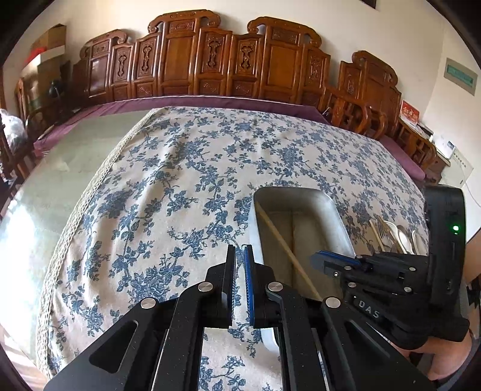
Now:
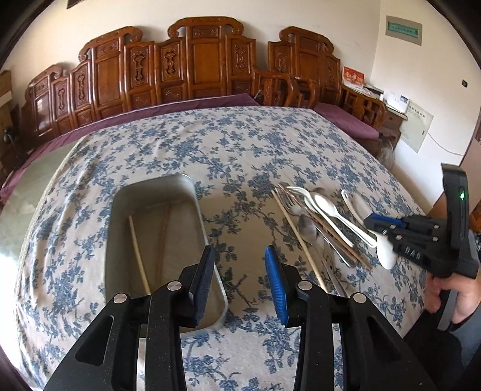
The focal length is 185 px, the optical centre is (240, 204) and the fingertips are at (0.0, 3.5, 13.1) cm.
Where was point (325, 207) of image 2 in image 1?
[405, 244]
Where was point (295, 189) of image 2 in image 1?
[387, 223]
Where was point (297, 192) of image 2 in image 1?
[388, 225]
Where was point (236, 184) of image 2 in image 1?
[344, 207]
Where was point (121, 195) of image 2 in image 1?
[259, 195]
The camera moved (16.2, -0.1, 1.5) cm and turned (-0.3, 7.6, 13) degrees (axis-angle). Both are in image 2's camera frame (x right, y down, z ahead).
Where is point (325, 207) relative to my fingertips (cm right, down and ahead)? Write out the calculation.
Same point in image 1: (405, 244)
Lens distortion: too large to triangulate
Depth ≈ 27.7 cm
Right of the camera ≈ 13.8 cm
Down from the camera ≈ 0.5 cm
Offset = (right, down, depth) - fingertips = (13.8, 0.5, 27.7) - (0.0, 3.5, 13.1) = (13.8, -3.0, 14.6) cm
Would the fingertips close on that exact spot? no
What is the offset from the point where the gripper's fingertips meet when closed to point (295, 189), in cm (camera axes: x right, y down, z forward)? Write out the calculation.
Same point in image 1: (387, 223)
Lens distortion: too large to triangulate
Depth ≈ 30.4 cm
Right of the camera ≈ 9.4 cm
Down from the camera ≈ -2.6 cm
Offset = (right, down, depth) - fingertips = (9.4, -2.6, 30.4) - (0.0, 3.5, 13.1) = (9.4, -6.1, 17.3) cm
Would the fingertips close on that exact spot? no
